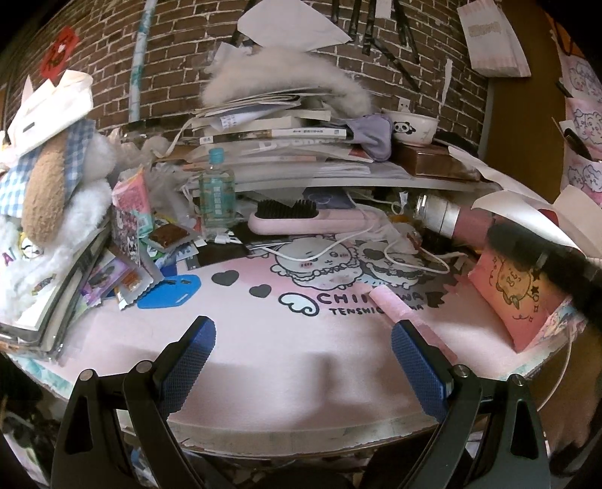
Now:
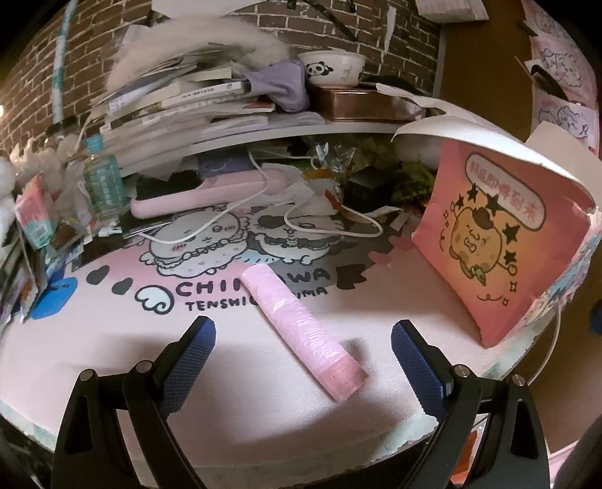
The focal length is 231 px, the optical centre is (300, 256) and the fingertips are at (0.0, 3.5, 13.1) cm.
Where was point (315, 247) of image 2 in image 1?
[409, 277]
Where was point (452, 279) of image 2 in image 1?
[496, 305]
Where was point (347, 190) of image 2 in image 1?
[424, 235]
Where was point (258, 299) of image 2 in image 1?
[386, 309]
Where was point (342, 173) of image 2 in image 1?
[419, 220]
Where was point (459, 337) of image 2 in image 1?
[501, 344]
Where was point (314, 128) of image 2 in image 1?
[404, 182]
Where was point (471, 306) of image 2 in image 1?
[507, 323]
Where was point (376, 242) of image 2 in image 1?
[446, 277]
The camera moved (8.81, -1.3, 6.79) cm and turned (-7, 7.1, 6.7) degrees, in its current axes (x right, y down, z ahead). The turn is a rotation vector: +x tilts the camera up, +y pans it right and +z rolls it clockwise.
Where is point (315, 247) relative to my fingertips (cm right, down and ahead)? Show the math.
In image 1: (409, 277)
Lens distortion: too large to triangulate
Depth by eye ≈ 21.1 cm
Right of the camera = (x − centre x) × depth ÷ focal length = (315 − 300) × 21.1 ÷ 231 = 1.4 cm
Down from the camera = (y − centre y) × depth ÷ focal length = (247 − 256) × 21.1 ÷ 231 = -0.8 cm
From the fingertips = (right, down, depth) − fingertips = (1.4, -0.8, 21.1) − (0.0, 3.5, 13.1) = (1.4, -4.3, 8.0) cm
Between the fingers? no
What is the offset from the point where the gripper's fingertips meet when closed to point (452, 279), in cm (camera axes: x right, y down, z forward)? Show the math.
In image 1: (496, 305)
Lens distortion: too large to triangulate
Depth by eye ≈ 16.9 cm
Right of the camera ≈ 13.2 cm
Down from the camera ≈ 2.0 cm
From the fingertips = (right, down, depth) − fingertips = (13.2, 2.0, 16.9) − (0.0, 3.5, 13.1) = (13.2, -1.5, 3.8) cm
Between the fingers? no
